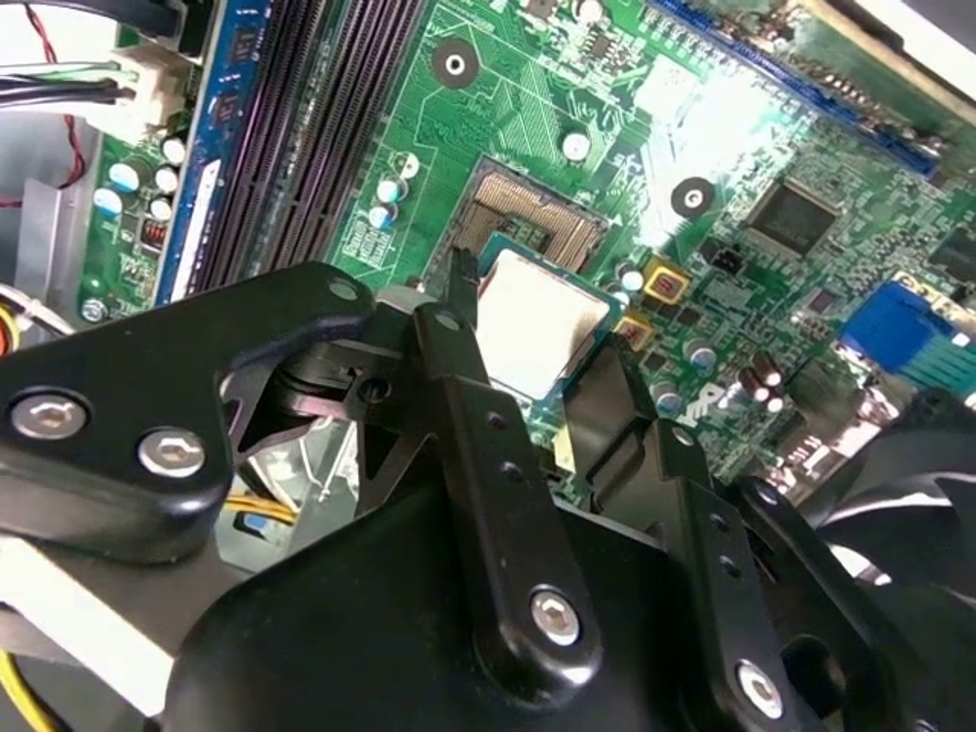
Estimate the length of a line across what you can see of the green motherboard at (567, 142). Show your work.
Physical size: about 15.2 cm
Opposite edges: (408, 56), (860, 301)
Size in pixels = sqrt((860 - 408)^2 + (301 - 56)^2) = 514 px
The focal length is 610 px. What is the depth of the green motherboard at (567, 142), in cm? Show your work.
Distance = focal length * physical size / size in pixels = 610 * 15.2 / 514 = 18.0 cm
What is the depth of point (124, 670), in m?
0.06
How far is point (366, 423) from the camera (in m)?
0.11
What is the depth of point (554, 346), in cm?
15.1
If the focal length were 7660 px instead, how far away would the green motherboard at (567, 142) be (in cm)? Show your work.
Distance = focal length * physical size / size in pixels = 7660 * 15.2 / 514 = 226.5 cm
